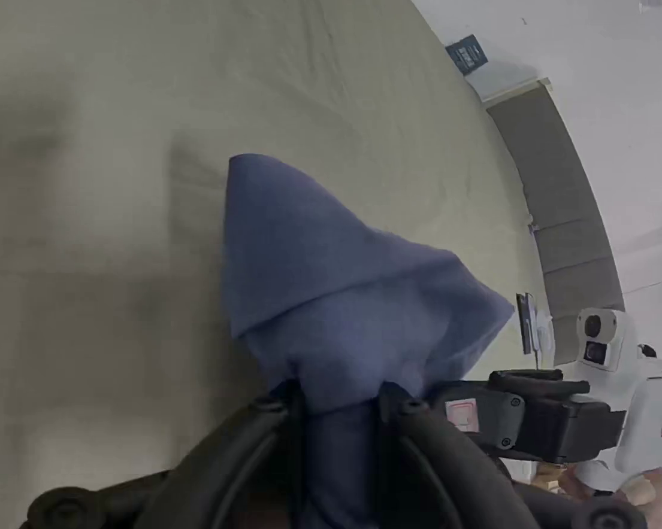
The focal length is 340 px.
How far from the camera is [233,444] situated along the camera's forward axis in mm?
74

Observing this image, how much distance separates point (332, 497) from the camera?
8.9 cm

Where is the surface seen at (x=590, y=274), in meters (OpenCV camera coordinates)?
(0.892, 0.048, 0.950)

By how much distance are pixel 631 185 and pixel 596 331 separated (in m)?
3.06

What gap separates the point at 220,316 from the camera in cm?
13.9

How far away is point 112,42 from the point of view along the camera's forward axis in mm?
108

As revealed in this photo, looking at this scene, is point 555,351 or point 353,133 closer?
point 353,133

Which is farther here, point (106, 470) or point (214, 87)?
point (214, 87)

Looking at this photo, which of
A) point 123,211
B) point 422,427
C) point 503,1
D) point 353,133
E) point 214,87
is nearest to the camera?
point 422,427

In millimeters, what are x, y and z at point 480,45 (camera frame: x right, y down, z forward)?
(594, -869, 1079)

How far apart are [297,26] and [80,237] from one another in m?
0.23

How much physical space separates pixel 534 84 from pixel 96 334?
1.68 metres

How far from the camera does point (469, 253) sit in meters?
0.44

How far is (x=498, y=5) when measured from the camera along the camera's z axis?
0.88 meters

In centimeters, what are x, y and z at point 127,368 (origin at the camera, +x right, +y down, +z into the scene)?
(-7.1, 3.7, 10.3)

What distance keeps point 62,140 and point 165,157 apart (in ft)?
0.15

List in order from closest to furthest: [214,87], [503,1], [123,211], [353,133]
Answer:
[123,211] < [214,87] < [353,133] < [503,1]

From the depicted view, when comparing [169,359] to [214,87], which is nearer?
[169,359]

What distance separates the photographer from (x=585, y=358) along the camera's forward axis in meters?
0.19

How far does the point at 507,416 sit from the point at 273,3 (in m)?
0.32

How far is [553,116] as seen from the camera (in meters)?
1.11

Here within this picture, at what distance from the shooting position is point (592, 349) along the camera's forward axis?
0.609ft

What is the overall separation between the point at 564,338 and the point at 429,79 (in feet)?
3.13
